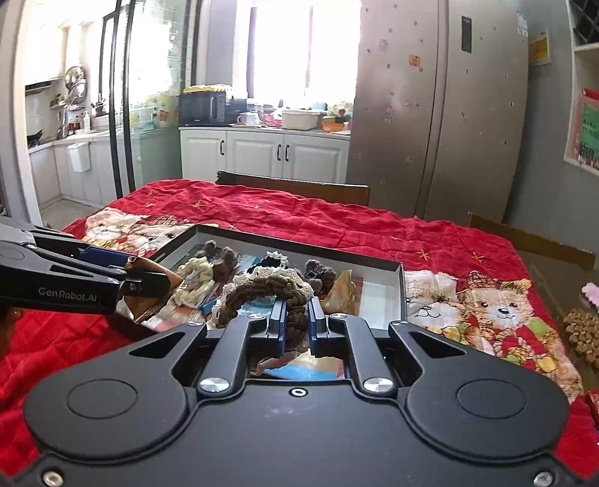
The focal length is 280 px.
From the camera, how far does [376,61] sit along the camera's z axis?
1107 mm

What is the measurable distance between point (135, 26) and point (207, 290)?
2089mm

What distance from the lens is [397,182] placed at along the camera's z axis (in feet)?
4.376

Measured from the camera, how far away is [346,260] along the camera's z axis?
0.377 meters

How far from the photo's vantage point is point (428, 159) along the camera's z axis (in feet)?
4.050

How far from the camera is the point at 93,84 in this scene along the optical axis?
8.370ft

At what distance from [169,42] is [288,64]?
1024mm

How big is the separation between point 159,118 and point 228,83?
65.3 cm

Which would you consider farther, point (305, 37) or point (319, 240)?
point (305, 37)

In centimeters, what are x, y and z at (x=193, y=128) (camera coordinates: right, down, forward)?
(-79.6, -81.9, 192.0)

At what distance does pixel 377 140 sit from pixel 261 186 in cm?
75.0

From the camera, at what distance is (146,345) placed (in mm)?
69

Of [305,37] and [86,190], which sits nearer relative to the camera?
[305,37]

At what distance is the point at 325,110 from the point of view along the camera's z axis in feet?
6.156

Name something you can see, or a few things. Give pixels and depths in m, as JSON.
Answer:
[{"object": "fridge", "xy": [438, 112], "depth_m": 1.124}, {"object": "packet", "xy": [150, 300], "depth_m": 0.180}, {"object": "tray", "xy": [401, 285], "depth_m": 0.326}]

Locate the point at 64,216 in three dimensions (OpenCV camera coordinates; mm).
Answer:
(-2487, -201, 2203)

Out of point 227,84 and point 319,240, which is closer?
point 319,240

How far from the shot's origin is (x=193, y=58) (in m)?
1.958
